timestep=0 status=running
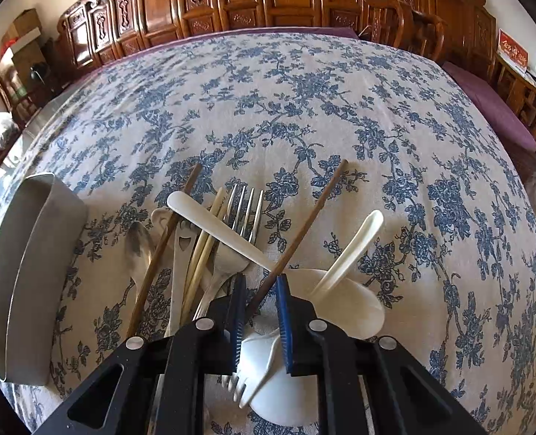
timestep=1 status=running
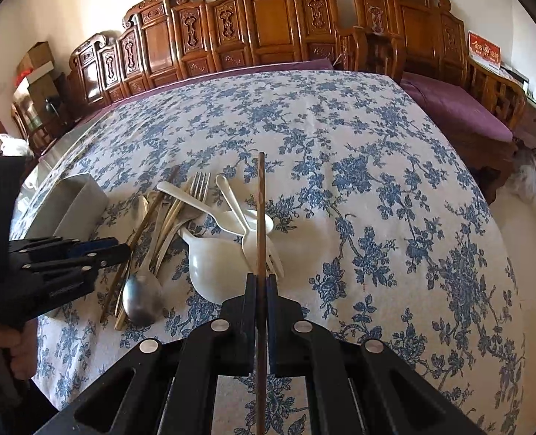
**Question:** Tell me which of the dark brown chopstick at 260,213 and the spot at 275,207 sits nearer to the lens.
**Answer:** The dark brown chopstick at 260,213.

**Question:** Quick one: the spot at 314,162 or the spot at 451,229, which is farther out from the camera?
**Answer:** The spot at 314,162.

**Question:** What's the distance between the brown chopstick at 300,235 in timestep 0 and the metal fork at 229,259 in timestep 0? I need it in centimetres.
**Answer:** Around 4.8 centimeters.

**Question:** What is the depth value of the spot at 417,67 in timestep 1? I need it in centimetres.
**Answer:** Around 84.2 centimeters.

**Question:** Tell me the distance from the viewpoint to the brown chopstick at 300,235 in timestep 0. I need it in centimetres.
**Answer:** Around 14.7 centimeters.

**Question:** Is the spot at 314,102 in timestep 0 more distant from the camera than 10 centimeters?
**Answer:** Yes.

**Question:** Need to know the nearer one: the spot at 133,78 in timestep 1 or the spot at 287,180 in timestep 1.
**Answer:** The spot at 287,180 in timestep 1.

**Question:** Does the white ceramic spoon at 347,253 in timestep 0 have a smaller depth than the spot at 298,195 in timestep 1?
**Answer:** Yes.

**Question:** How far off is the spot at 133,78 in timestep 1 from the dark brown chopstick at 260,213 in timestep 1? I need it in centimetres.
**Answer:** Around 164.5 centimeters.

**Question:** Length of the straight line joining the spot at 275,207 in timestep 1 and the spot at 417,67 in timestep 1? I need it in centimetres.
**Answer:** Around 131.0 centimeters.

